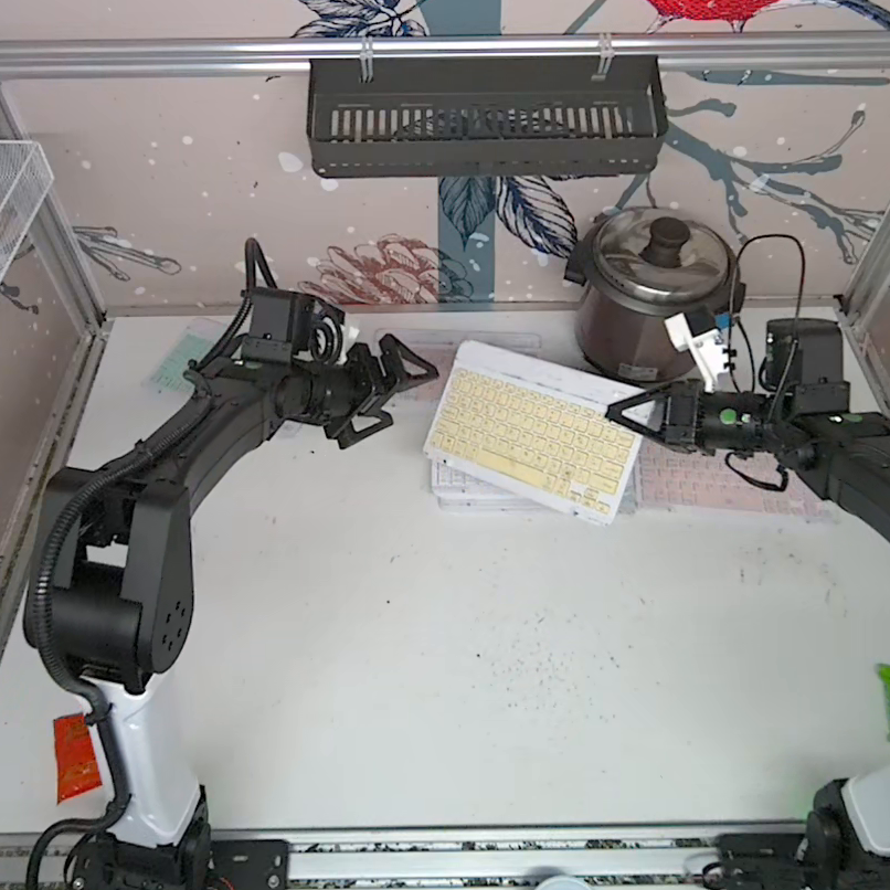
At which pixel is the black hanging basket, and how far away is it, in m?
(368, 116), 0.955 m
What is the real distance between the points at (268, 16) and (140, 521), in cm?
66.3
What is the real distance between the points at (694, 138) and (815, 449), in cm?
55.1
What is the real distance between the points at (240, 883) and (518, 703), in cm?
31.7
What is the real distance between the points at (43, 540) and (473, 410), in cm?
51.2
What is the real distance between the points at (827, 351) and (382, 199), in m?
0.648
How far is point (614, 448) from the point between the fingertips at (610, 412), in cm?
3.9
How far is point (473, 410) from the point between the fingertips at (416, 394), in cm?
6.8
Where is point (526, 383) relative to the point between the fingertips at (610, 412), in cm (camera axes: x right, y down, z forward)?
-8.2, -3.0, 5.7
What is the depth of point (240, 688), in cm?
88.2
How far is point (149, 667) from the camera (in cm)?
51.6
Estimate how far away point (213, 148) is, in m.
1.073
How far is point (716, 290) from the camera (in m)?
1.018
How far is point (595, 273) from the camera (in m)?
1.035
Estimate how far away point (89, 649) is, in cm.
53.2
